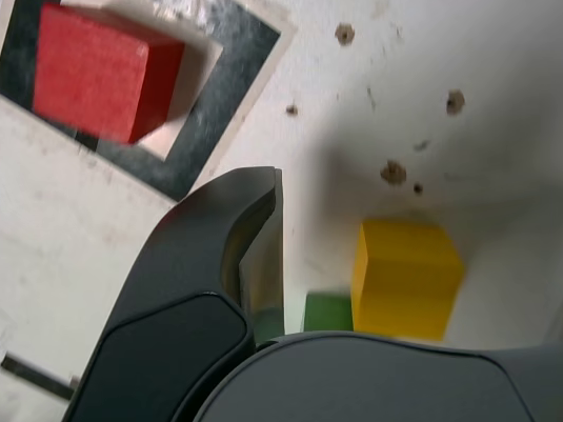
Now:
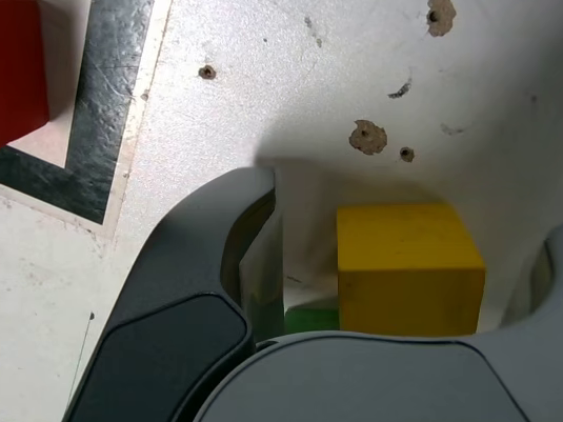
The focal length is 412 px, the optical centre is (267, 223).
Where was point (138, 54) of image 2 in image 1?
[245, 90]
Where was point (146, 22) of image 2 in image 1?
[257, 70]
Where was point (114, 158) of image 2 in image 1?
[206, 157]
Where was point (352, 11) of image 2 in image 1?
[399, 89]
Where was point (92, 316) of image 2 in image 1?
hidden
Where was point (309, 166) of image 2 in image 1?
[349, 187]
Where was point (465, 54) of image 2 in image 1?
[467, 129]
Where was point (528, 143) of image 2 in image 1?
[499, 195]
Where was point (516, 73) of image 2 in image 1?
[497, 147]
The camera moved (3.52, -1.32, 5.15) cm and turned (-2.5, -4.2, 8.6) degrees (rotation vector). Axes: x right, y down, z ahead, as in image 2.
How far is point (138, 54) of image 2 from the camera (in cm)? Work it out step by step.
In image 1: (245, 90)
Lens distortion: small
Without the rotation = (245, 90) rotated by (2.5, 4.2, -8.6) degrees = (254, 73)
Shift in x = 254 - 138 = 116 px
Pixels from centre = 254 - 267 = -13 px
Depth = (focal length * move right - pixels from centre * move ahead) / shift = (412 * 3.52 - (-13) * 5.15) / 116 = (1450.24 - (-66.95)) / 116 = 1517.19 / 116 = 13.1 cm
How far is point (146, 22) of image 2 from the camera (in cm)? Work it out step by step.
In image 1: (257, 70)
Lens distortion: small
Without the rotation = (257, 70) rotated by (2.5, 4.2, -8.6) degrees = (263, 50)
Shift in x = 263 - 146 = 117 px
Pixels from centre = 263 - 267 = -4 px
Depth = (focal length * move right - pixels from centre * move ahead) / shift = (412 * 3.52 - (-4) * 5.15) / 117 = (1450.24 - (-20.6)) / 117 = 1470.84 / 117 = 12.6 cm
